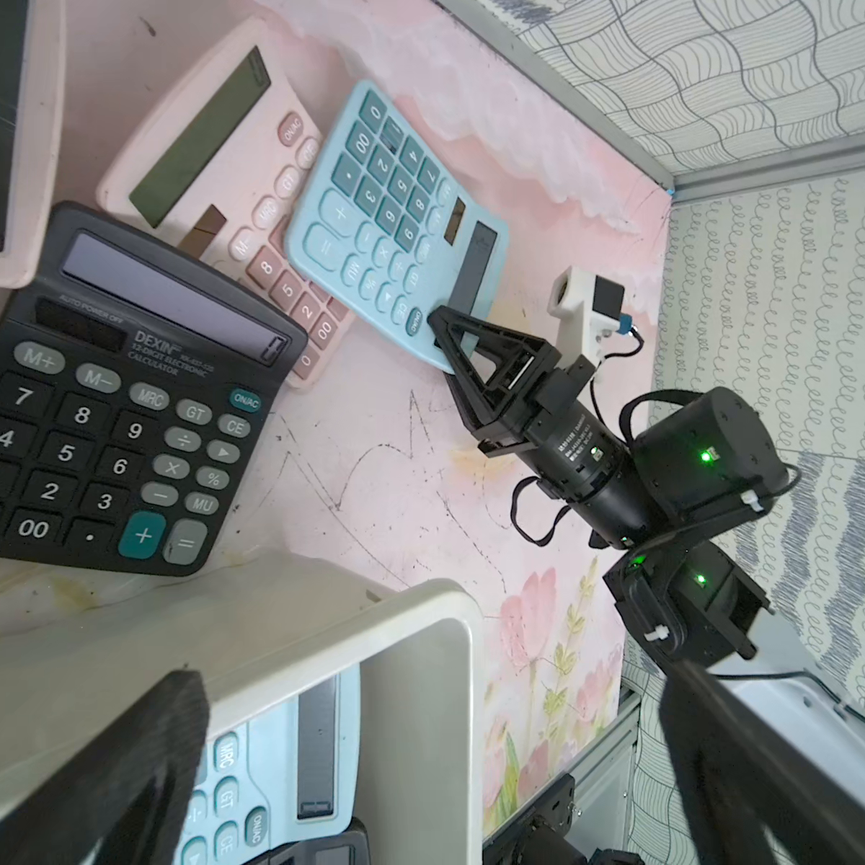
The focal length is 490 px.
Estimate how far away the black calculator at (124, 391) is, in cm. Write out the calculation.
Physical size ~ 14.6 cm
Endpoints: (45, 562), (187, 256)
Size in pixels = sqrt((187 - 45)**2 + (562 - 256)**2) = 337 px
Depth = focal length * physical size / size in pixels = 490 * 14.6 / 337 = 21.2 cm
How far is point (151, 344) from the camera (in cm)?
22.8
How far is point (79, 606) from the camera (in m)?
0.243
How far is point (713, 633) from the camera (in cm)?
29.8
